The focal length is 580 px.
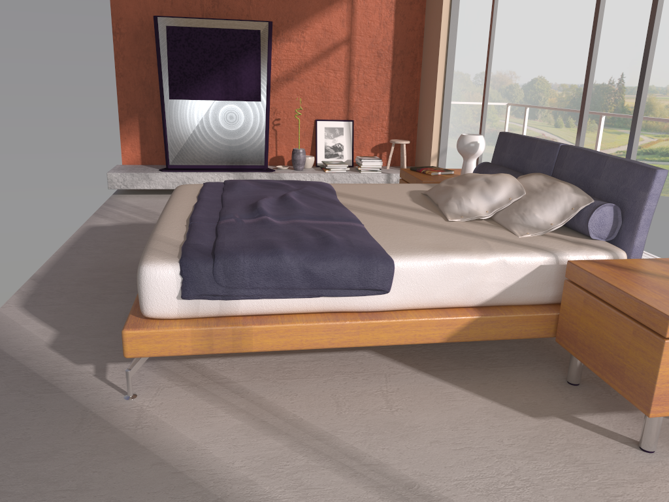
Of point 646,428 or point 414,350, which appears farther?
point 414,350

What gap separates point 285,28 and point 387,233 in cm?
446

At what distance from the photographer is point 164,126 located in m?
6.18

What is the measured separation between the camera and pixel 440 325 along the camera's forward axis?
8.35 feet

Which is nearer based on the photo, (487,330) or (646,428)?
(646,428)

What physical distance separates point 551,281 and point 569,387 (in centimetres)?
48

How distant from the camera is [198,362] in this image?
2.71 meters

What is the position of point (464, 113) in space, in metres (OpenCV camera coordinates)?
(5.20, -5.51, 23.23)

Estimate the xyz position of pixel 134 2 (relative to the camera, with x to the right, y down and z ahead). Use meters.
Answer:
(-2.14, -2.65, 6.19)

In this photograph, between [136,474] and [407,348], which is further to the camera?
[407,348]

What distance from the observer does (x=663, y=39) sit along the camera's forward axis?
19362mm

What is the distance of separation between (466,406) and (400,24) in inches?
213

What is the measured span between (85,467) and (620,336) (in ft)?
6.51

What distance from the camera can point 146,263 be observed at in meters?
2.36

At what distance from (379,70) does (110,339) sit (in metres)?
4.97

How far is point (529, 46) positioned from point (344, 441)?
72.8 ft

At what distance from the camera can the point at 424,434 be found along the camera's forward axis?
2216 mm

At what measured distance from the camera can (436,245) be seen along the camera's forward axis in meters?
2.68

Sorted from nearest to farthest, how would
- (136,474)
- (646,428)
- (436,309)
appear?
(136,474) < (646,428) < (436,309)

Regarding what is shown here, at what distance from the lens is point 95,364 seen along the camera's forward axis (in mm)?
2666

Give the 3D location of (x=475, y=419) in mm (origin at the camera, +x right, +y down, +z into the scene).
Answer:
(564, 676, 2321)

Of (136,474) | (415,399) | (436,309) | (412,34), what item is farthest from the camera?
(412,34)

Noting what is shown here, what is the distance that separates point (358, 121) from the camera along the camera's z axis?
274 inches
